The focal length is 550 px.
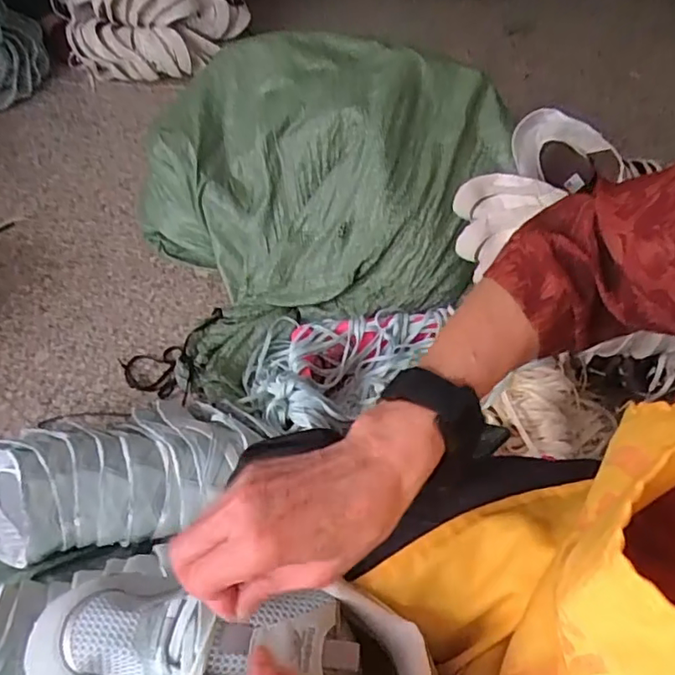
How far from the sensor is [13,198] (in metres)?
1.273

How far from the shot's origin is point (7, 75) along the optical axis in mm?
1540

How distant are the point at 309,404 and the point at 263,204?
374 millimetres

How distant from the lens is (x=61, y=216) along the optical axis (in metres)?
1.226

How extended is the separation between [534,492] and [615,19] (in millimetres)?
1351

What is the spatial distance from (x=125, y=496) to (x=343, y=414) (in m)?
0.304

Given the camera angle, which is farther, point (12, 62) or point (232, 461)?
point (12, 62)

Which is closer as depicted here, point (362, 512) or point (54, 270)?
point (362, 512)

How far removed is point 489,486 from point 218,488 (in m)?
0.401

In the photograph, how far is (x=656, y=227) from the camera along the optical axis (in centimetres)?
30.0

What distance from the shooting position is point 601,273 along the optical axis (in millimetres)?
340

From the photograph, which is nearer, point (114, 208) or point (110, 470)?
point (110, 470)

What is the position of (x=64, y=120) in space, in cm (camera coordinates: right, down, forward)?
(-70.2, -55.8, 148.2)

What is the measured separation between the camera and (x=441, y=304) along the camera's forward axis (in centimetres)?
90.5

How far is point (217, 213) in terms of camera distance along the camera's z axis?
3.235 feet

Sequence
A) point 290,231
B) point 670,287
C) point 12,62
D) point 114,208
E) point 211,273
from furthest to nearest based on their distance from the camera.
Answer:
point 12,62 > point 114,208 > point 211,273 > point 290,231 > point 670,287

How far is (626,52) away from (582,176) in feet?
2.586

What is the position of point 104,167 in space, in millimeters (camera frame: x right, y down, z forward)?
(-527, -384, 1293)

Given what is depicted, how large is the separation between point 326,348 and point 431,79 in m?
0.410

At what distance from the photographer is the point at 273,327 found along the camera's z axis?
956mm

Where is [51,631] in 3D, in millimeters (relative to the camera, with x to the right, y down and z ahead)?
(-178, 184, 345)

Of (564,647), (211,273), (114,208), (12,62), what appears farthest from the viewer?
(12,62)

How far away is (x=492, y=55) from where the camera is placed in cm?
133.1
